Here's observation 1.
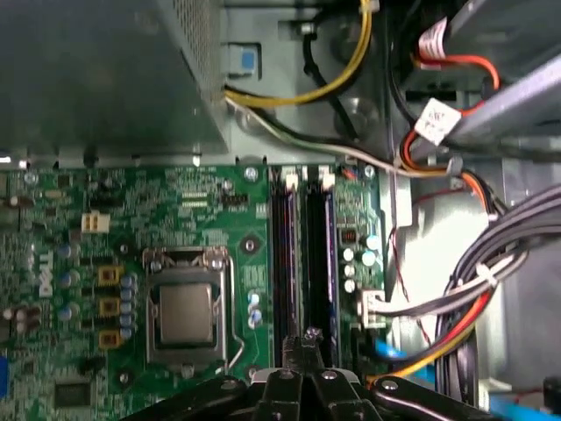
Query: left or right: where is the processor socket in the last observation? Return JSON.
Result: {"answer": "left"}
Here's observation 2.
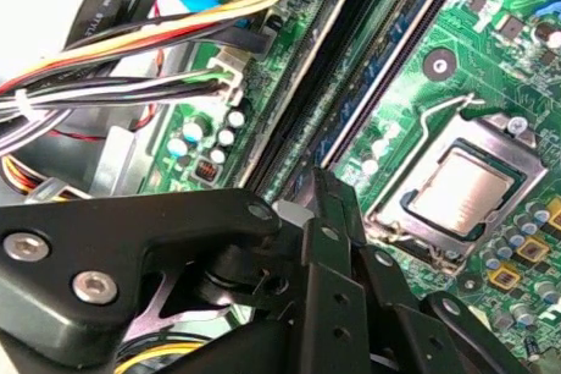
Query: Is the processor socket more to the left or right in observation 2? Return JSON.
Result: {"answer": "right"}
